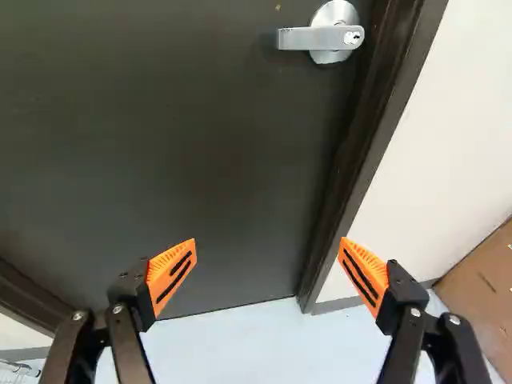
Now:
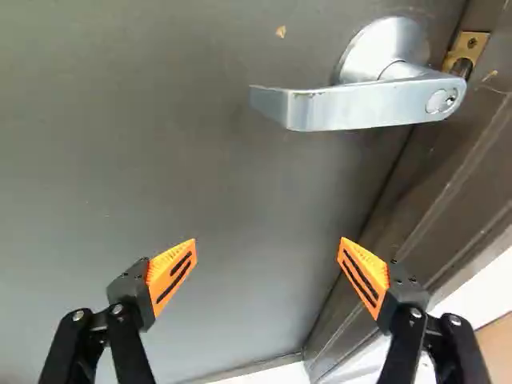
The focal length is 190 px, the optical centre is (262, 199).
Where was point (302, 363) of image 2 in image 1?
[295, 299]
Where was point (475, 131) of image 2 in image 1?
[371, 56]
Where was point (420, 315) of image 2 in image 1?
on the gripper
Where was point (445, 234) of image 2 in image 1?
[365, 120]
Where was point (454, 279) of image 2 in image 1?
[371, 146]
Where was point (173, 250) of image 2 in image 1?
on the gripper
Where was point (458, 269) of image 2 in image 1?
[371, 137]
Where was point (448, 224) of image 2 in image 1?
[365, 113]
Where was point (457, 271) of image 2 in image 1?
[371, 139]
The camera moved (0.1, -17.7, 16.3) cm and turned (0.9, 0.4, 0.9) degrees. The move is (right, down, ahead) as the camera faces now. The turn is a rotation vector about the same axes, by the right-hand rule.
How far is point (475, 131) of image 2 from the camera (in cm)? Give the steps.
Match in image 1: (371, 56)
Lens distortion: too large to triangulate
Estimated depth ≈ 14.6 cm
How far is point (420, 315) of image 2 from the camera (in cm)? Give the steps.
Match in image 1: it moves with the camera, so can't triangulate
Estimated depth ≈ 10.0 cm
